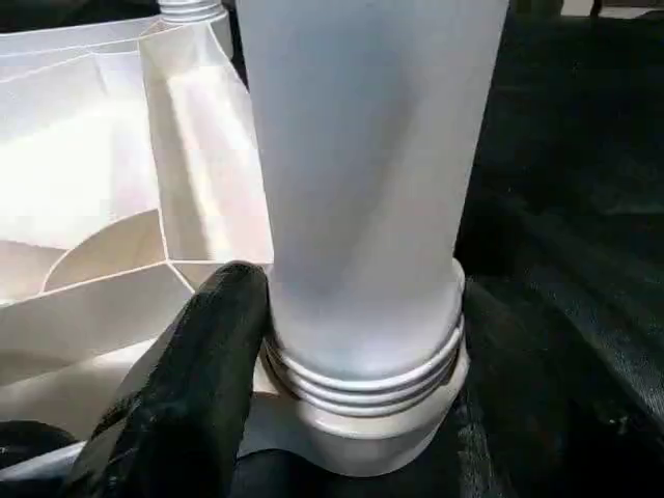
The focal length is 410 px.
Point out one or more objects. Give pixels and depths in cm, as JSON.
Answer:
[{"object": "socket", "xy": [364, 436], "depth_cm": 7.6}]

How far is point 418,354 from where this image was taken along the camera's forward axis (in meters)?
0.073

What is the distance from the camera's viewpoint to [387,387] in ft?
0.239

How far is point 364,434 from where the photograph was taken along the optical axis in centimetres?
7.6

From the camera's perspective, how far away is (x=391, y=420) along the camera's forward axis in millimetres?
76
